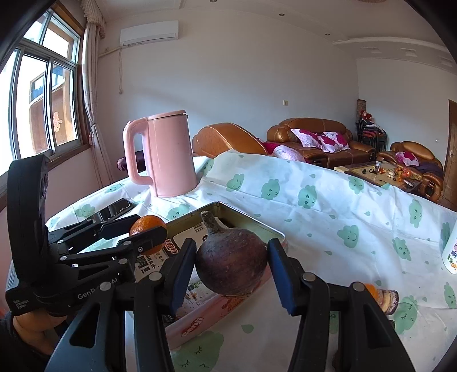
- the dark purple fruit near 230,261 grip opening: 43 mm
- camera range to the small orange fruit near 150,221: 170 mm
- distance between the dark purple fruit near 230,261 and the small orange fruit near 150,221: 113 mm
